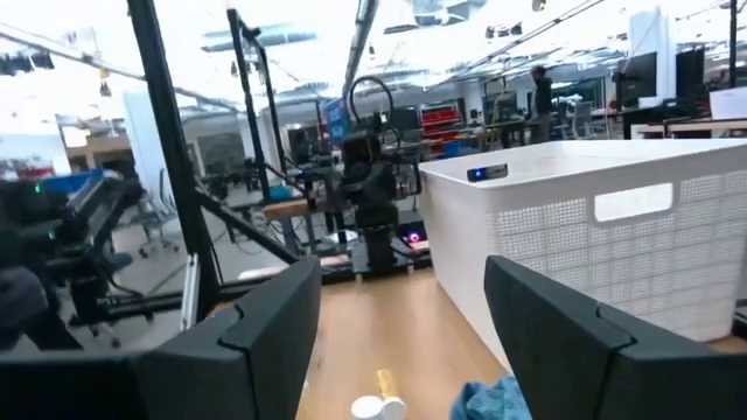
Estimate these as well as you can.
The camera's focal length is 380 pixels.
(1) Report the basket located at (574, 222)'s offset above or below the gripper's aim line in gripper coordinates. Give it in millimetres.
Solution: It's 83mm down in the gripper's frame.
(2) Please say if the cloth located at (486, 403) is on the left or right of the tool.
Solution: The answer is right.
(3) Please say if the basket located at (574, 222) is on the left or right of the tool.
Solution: The answer is right.
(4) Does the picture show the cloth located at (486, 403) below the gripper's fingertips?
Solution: Yes.
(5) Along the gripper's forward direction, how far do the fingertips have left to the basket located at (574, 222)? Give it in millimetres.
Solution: Something like 236mm.
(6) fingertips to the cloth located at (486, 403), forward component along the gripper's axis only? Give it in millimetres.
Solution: 112mm in the pointing direction.
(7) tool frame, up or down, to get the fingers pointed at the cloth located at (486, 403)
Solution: Go down.
